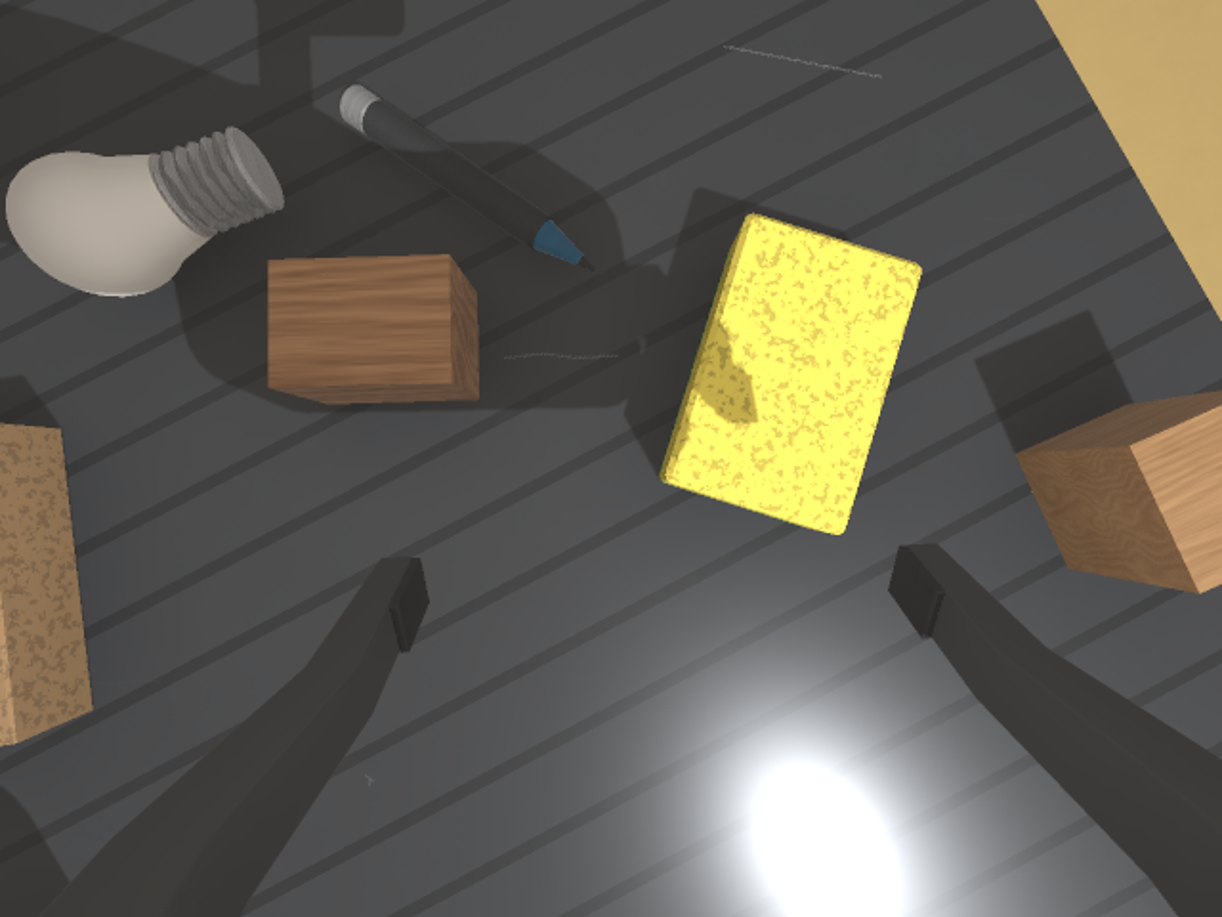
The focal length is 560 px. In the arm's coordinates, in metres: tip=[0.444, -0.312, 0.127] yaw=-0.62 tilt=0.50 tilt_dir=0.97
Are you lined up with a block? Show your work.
Block: pixel (373, 329)
Where the gripper would land: (639, 533)
Gap right in the picture ≈ -0.079 m
Gap up in the picture ≈ 0.065 m
Picture right, in the arm's axes = (cos(yaw), sin(yaw)) = (cos(-0.62), sin(-0.62)) = (0.814, -0.581)
Picture up, in the arm's axes = (-sin(yaw), cos(yaw)) = (0.581, 0.814)
Move = gap right × picture right + gap up × picture up = -0.079 × (0.814, -0.581) + 0.065 × (0.581, 0.814) = (-0.027, 0.099) m
Goal = tip + move = (0.444, -0.312) + (-0.027, 0.099) = (0.417, -0.213) m
Length of the move = √((-0.027)² + 0.099²) = 0.103 m
Lined up (within 0.02 m)? 0.103 ≥ 0.02, so no
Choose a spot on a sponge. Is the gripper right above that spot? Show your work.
Sponge: pixel (791, 373)
Where the gripper would land: (639, 533)
Gap right in the picture ≈ 0.046 m
Gap up in the picture ≈ 0.050 m
Picture right, in the arm's axes = (cos(yaw), sin(yaw)) = (cos(-0.62), sin(-0.62)) = (0.814, -0.581)
Picture up, in the arm's axes = (-sin(yaw), cos(yaw)) = (0.581, 0.814)
Move = gap right × picture right + gap up × picture up = 0.046 × (0.814, -0.581) + 0.050 × (0.581, 0.814) = (0.066, 0.014) m
Goal = tip + move = (0.444, -0.312) + (0.066, 0.014) = (0.510, -0.298) m
Length of the move = √(0.066² + 0.014²) = 0.067 m
Lined up (within 0.02 m)? 0.067 ≥ 0.02, so no
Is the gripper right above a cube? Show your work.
Cube: pixel (1137, 491)
Where the gripper would land: (639, 533)
Gap right in the picture ≈ 0.139 m
Gap up in the picture ≈ 0.012 m
Picture right, in the arm's axes = (cos(yaw), sin(yaw)) = (cos(-0.62), sin(-0.62)) = (0.814, -0.581)
Picture up, in the arm's axes = (-sin(yaw), cos(yaw)) = (0.581, 0.814)
Move = gap right × picture right + gap up × picture up = 0.139 × (0.814, -0.581) + 0.012 × (0.581, 0.814) = (0.120, -0.071) m
Goal = tip + move = (0.444, -0.312) + (0.120, -0.071) = (0.564, -0.383) m
Length of the move = √(0.120² + (-0.071)²) = 0.139 m
Lined up (within 0.02 m)? 0.139 ≥ 0.02, so no
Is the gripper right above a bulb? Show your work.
Bulb: pixel (136, 211)
Where the gripper would land: (639, 533)
Gap right in the picture ≈ -0.150 m
Gap up in the picture ≈ 0.103 m
Picture right, in the arm's axes = (cos(yaw), sin(yaw)) = (cos(-0.62), sin(-0.62)) = (0.814, -0.581)
Picture up, in the arm's axes = (-sin(yaw), cos(yaw)) = (0.581, 0.814)
Move = gap right × picture right + gap up × picture up = -0.150 × (0.814, -0.581) + 0.103 × (0.581, 0.814) = (-0.062, 0.171) m
Goal = tip + move = (0.444, -0.312) + (-0.062, 0.171) = (0.382, -0.141) m
Length of the move = √((-0.062)² + 0.171²) = 0.182 m
Lined up (within 0.02 m)? 0.182 ≥ 0.02, so no
